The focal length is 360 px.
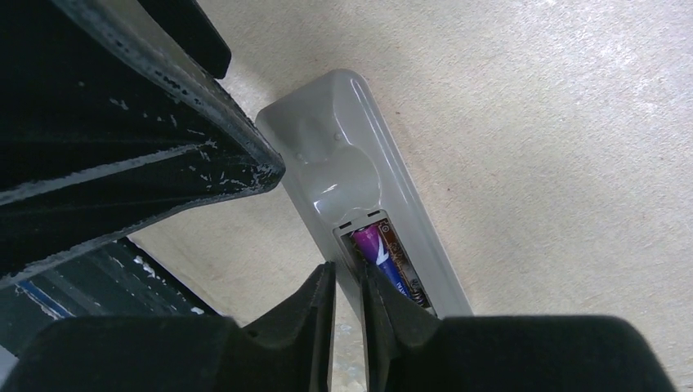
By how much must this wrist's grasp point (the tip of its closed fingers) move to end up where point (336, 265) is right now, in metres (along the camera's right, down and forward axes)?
(-0.005, 0.002, 0.005)

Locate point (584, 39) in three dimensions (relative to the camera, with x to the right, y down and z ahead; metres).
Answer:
(0.088, -0.061, 0.133)

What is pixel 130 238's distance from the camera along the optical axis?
183 mm

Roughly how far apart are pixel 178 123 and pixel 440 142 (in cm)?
10.9

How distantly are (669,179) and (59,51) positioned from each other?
197 millimetres

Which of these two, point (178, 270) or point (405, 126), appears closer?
point (405, 126)

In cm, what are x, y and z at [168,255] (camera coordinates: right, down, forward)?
(-9.6, 2.8, 18.5)

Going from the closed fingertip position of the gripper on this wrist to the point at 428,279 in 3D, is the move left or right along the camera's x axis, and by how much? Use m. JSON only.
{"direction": "right", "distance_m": 0.033}

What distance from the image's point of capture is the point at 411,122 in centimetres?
14.9

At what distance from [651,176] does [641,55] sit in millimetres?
49

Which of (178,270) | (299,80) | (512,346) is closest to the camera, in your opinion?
(512,346)

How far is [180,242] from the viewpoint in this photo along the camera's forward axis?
0.181 metres

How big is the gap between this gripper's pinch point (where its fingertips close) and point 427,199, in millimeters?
46

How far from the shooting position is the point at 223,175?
91 millimetres

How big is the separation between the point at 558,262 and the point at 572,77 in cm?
8.0

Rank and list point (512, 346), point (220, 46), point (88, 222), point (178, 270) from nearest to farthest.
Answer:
point (512, 346), point (88, 222), point (220, 46), point (178, 270)

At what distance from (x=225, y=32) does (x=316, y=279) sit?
109 mm

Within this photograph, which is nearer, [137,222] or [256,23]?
[137,222]

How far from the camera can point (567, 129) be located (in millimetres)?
143

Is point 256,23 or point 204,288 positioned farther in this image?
point 204,288

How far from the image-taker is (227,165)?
88 mm

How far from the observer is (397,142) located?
0.153m

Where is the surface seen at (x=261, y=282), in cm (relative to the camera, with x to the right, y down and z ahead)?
(-4.7, 4.2, 18.3)

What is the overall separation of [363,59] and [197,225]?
113 mm

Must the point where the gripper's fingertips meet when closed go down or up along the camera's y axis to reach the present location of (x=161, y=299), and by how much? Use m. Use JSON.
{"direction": "down", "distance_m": 0.027}

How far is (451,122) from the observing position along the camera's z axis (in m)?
0.148

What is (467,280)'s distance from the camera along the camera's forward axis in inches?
6.65
